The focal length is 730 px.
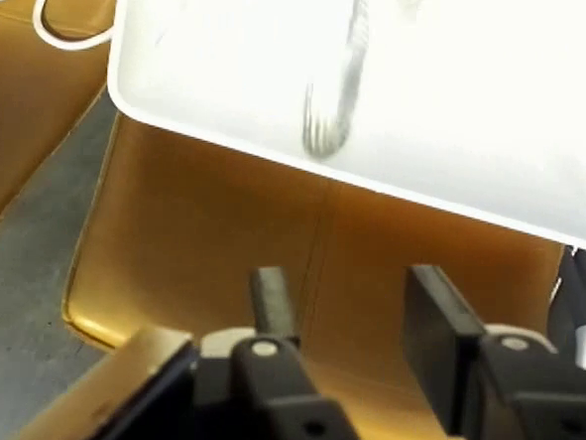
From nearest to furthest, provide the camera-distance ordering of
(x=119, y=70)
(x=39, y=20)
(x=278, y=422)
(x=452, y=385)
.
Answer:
(x=278, y=422) < (x=452, y=385) < (x=119, y=70) < (x=39, y=20)

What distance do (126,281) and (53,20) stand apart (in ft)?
0.84

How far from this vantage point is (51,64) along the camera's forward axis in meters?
0.60

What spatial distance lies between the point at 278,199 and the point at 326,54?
128mm

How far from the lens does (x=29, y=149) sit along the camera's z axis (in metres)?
0.54

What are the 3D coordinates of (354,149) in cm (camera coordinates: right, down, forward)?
(4.3, -5.0, 53.1)

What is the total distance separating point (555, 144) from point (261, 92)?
23.8 cm

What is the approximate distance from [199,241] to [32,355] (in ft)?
0.59

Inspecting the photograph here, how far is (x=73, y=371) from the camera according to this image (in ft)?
1.96

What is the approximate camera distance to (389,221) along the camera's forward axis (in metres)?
0.64

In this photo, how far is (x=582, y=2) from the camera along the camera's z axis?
582 mm

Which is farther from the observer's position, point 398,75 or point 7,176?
point 398,75

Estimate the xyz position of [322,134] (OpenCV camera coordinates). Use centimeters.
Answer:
(2.0, -6.1, 53.2)

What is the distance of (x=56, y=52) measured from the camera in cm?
60.7

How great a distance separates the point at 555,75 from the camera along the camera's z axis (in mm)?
615

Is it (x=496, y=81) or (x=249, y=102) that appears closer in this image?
(x=249, y=102)

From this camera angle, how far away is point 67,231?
72.6 centimetres

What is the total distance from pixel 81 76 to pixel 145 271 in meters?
0.18

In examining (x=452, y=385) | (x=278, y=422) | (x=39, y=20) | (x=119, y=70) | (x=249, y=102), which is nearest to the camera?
(x=278, y=422)

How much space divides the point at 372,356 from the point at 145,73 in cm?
26.8

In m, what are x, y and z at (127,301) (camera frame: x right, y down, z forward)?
(-0.119, 0.058, 0.509)

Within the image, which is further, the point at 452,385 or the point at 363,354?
the point at 363,354

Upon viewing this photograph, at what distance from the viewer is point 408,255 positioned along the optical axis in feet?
2.04
